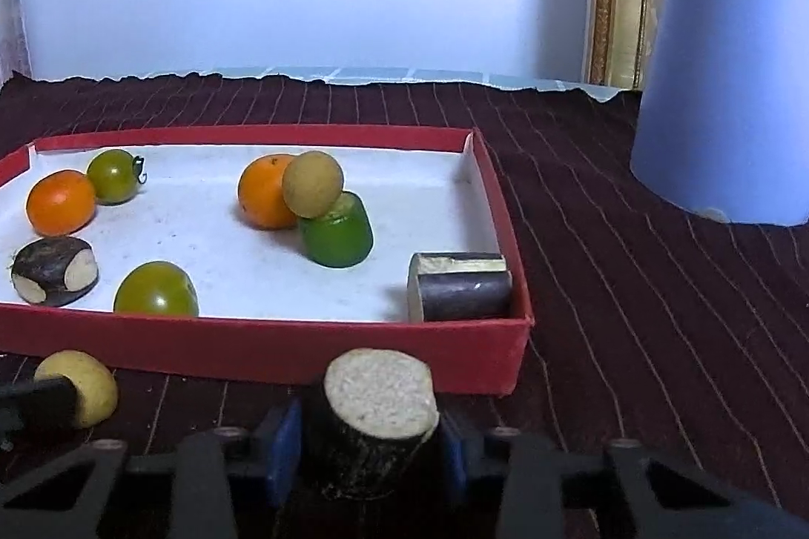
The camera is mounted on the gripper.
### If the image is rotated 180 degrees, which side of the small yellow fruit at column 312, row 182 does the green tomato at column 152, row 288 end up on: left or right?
right

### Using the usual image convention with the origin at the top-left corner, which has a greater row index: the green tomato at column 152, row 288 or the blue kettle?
the green tomato

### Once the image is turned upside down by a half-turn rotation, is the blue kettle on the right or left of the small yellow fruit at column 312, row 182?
left

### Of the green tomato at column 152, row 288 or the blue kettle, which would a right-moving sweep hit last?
the blue kettle

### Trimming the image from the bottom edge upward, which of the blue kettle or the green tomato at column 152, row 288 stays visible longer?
the blue kettle

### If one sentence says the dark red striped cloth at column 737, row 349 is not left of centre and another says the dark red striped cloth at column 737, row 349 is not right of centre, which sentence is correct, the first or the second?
the first

